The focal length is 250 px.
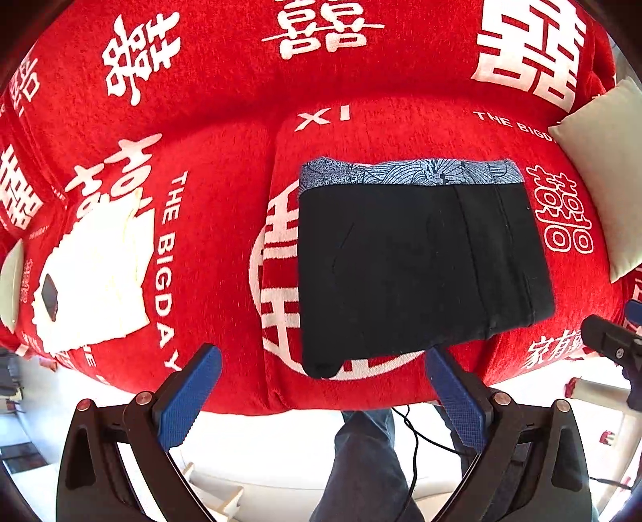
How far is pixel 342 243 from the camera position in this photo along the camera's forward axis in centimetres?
21.9

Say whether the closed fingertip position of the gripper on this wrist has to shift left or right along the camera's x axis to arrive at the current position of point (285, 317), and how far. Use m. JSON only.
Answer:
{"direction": "left", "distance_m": 0.046}

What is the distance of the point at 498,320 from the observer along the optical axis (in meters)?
0.189

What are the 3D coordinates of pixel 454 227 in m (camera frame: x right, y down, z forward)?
(0.128, -0.045, 0.217)

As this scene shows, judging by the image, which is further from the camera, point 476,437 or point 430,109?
point 430,109

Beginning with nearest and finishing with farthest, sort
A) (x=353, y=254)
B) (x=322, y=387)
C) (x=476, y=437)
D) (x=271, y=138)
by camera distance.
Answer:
(x=476, y=437)
(x=353, y=254)
(x=322, y=387)
(x=271, y=138)

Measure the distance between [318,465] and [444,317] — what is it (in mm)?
838

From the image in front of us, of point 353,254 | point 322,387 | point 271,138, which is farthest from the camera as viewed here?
point 271,138

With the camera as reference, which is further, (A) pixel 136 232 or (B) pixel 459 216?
(A) pixel 136 232

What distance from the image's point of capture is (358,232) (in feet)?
0.719

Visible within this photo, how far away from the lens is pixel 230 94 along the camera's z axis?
32.7 cm

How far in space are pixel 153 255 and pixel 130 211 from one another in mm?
126

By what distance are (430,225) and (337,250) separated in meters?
0.094

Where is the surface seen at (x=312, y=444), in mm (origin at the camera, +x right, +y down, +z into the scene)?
(-39, 598, 723)

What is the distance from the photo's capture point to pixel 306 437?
730mm

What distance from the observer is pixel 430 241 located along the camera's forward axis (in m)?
0.217

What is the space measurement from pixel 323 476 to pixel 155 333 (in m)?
0.813

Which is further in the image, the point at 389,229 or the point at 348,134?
the point at 348,134

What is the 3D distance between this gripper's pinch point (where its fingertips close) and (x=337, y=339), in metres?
0.082

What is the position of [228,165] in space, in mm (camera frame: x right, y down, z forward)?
(-159, -180, 365)

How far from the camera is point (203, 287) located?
0.308 m

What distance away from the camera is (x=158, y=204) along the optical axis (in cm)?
34.6

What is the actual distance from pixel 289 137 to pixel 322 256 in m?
0.280

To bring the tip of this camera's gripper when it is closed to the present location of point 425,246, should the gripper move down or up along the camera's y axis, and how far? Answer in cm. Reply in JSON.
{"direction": "up", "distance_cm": 6.0}

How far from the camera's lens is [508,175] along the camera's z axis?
20.5 centimetres

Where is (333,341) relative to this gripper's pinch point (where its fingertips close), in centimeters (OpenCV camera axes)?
(0.9, 2.4, 7.8)

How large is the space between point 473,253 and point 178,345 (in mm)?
377
